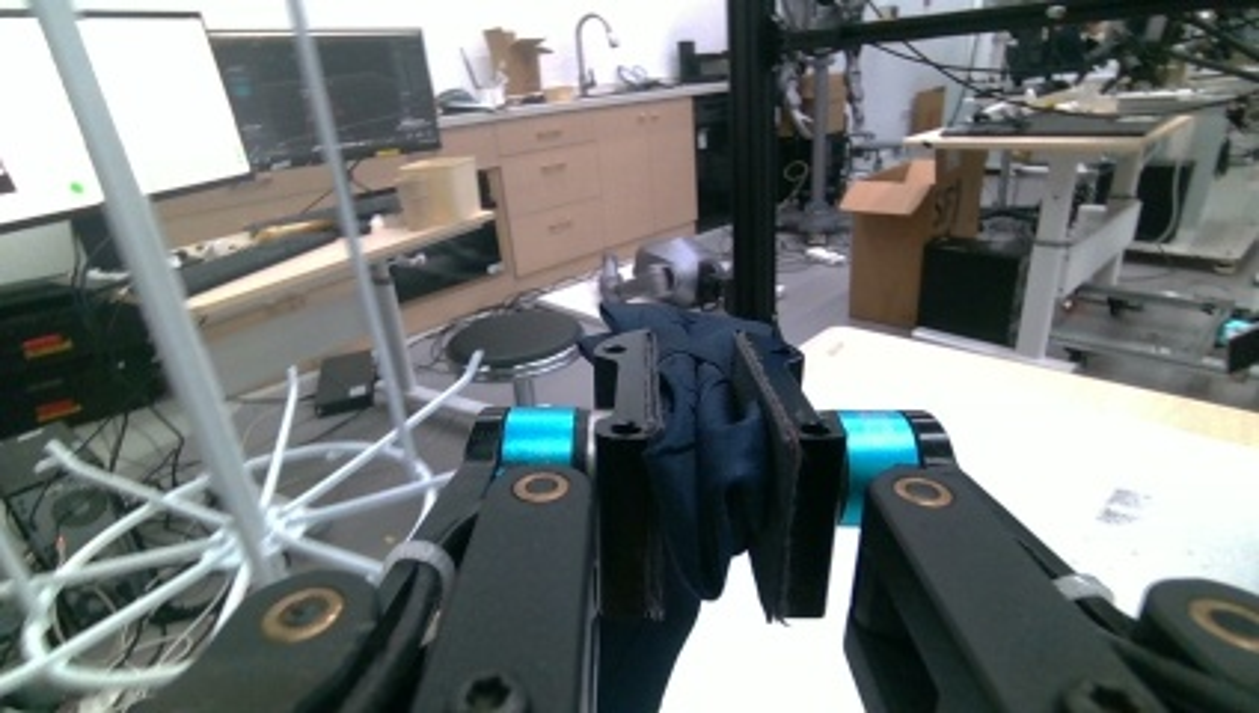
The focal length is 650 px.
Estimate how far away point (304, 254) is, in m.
1.430
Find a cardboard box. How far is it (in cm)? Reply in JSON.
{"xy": [910, 203], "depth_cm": 213.2}
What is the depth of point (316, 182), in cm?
224.2
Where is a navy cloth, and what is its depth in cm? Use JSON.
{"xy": [705, 456], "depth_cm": 8.6}
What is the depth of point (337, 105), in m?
1.670
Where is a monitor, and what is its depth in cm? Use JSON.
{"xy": [378, 81], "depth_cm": 173.0}
